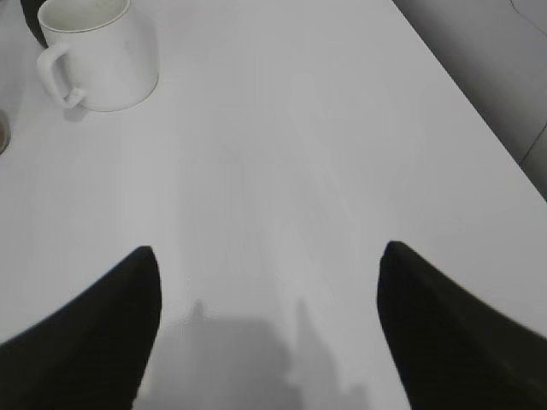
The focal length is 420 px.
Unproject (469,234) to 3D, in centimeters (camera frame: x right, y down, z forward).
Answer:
(14.8, 3.5, 32.3)

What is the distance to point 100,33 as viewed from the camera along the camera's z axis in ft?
1.152

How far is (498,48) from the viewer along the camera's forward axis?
432 mm

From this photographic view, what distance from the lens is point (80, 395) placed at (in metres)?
0.073

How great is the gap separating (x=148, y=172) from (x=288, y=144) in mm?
125

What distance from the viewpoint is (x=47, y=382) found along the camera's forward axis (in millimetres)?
64

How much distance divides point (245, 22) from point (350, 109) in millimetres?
182

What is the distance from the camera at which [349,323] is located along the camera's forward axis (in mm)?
283

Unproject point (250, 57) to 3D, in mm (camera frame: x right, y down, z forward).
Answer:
(-27, -142, 453)

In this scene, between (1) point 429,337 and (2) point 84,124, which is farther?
(2) point 84,124

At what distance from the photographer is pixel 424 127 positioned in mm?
389

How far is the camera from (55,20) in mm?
364

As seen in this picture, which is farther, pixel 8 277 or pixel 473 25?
pixel 473 25

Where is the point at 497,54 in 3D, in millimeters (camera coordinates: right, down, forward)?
(228, -139, 434)

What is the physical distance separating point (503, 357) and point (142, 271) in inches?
3.15

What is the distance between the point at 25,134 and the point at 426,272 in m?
0.404

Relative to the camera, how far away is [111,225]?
1.085 ft

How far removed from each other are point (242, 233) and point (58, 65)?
8.17 inches

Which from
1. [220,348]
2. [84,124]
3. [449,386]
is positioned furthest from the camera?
[84,124]

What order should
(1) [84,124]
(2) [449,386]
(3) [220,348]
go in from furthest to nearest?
(1) [84,124]
(3) [220,348]
(2) [449,386]

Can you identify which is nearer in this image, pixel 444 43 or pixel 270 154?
pixel 270 154

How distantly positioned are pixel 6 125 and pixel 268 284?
0.978 ft

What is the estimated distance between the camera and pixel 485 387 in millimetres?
69
